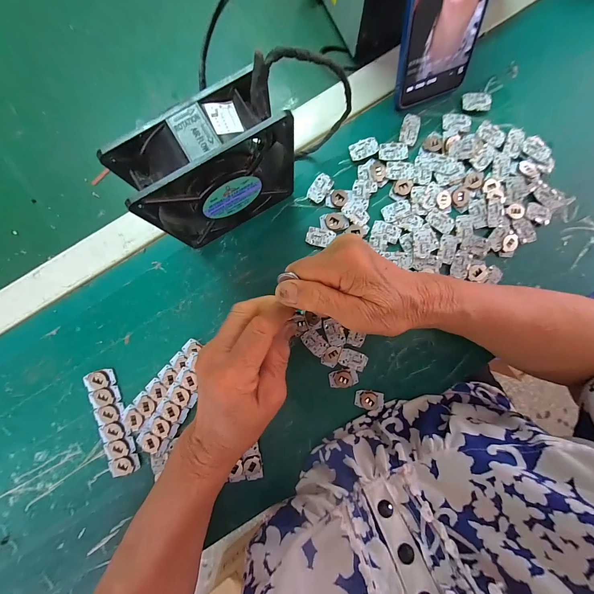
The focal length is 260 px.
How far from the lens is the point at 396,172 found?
0.277 m

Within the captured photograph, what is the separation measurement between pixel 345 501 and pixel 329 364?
117 mm

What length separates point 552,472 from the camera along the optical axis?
17.7cm

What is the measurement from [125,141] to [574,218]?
426 mm

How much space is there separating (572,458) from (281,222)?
293 millimetres

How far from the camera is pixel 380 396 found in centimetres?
27.8

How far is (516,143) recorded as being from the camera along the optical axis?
27.9 cm

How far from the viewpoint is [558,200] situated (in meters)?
0.282

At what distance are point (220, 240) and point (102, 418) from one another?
8.58 inches

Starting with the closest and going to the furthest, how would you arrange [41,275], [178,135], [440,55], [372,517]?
[178,135], [372,517], [440,55], [41,275]

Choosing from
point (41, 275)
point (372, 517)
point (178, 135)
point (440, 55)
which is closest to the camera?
point (178, 135)

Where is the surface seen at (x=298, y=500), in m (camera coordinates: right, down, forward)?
(0.002, 0.198, 0.256)

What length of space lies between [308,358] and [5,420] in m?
0.321

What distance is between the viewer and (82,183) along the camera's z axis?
282 mm

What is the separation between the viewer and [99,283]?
0.274m

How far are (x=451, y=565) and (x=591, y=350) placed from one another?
204mm

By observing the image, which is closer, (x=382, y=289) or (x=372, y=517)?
(x=382, y=289)

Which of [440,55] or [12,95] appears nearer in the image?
[440,55]

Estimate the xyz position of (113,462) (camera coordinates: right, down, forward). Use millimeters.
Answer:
(-185, 167, 265)

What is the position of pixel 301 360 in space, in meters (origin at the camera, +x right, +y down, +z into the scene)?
(0.005, 0.070, 0.289)

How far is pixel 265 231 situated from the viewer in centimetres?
27.9

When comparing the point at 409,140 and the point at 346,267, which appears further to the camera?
the point at 409,140

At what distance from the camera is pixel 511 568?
148 millimetres
